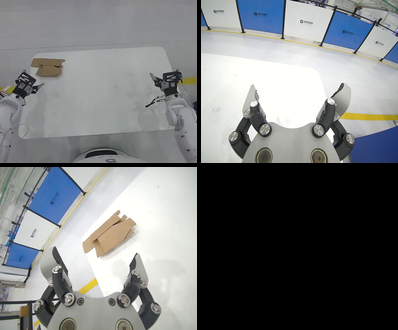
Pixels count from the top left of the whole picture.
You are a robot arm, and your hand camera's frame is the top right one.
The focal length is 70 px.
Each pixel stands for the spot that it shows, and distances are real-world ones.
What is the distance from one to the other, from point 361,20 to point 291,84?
10.649 feet

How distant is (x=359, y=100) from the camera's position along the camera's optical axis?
1279 millimetres

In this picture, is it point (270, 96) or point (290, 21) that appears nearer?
point (270, 96)

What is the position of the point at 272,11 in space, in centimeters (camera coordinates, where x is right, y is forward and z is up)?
(-62.0, 200.1, 195.6)

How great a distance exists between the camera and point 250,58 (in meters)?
1.470

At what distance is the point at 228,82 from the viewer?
1.051 ft

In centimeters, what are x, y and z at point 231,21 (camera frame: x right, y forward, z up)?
(-193.8, 216.2, 183.6)

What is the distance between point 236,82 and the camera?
32.7cm

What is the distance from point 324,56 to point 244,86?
2199 mm

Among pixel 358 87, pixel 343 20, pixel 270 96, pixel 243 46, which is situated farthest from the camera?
pixel 343 20

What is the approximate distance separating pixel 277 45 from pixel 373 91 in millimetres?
2617

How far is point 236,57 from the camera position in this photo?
0.434 m

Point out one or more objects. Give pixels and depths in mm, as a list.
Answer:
- table (262, 77): 365 mm

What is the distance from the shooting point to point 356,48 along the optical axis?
2.533m

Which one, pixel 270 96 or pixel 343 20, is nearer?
pixel 270 96

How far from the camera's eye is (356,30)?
2169 millimetres

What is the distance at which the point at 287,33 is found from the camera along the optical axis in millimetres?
2362

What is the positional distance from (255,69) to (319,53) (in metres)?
2.136
